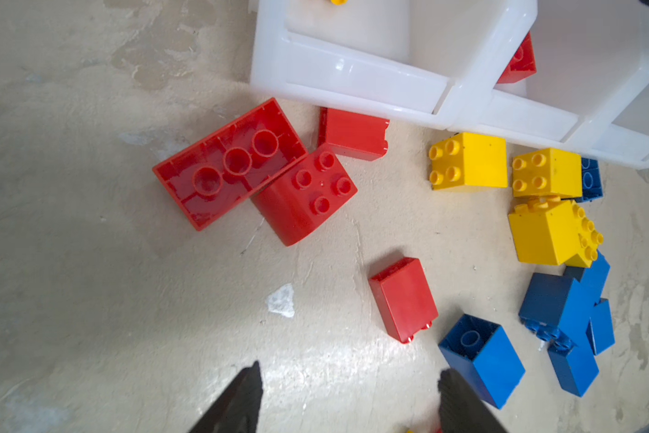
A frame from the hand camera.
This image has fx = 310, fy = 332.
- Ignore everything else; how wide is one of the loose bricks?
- about 3.4 centimeters
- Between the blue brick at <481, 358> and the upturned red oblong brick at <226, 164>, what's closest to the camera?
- the upturned red oblong brick
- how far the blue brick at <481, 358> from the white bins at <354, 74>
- about 17.2 centimeters
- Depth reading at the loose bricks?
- about 18.6 centimeters
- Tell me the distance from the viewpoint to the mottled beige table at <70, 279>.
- about 13.4 centimeters
